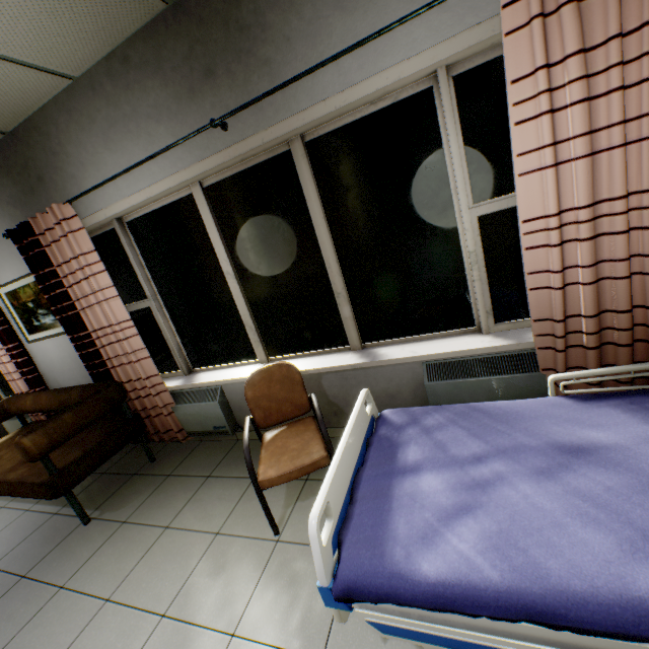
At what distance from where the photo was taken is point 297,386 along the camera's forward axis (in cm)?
241

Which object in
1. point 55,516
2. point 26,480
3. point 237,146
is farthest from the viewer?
point 55,516

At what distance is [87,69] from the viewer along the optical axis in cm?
235

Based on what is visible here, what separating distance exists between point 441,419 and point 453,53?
1906mm

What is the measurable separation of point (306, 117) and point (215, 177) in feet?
3.05

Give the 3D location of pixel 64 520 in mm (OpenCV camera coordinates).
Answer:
(-2355, 1776, 2938)

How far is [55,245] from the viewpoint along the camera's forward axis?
293 centimetres

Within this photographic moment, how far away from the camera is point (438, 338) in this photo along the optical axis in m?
2.42

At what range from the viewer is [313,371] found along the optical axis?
260cm

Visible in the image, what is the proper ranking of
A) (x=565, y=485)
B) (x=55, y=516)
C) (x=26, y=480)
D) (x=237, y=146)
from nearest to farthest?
(x=565, y=485) < (x=237, y=146) < (x=26, y=480) < (x=55, y=516)

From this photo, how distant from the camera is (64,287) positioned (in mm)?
3148

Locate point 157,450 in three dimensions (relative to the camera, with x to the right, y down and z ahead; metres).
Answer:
(-1.86, 1.41, 3.62)

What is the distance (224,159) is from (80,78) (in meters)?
1.33

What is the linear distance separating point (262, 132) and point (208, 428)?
2672 mm

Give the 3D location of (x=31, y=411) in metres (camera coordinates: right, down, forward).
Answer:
(-3.37, 1.00, 3.74)

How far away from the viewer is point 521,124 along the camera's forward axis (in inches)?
63.2

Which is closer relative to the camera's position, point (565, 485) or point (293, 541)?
point (565, 485)

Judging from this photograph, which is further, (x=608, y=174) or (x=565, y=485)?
(x=608, y=174)

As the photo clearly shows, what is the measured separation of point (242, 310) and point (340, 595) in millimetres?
2206

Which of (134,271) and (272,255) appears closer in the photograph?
(272,255)

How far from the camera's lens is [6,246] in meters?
3.42

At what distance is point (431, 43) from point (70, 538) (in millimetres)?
4310

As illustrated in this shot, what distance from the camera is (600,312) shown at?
178cm
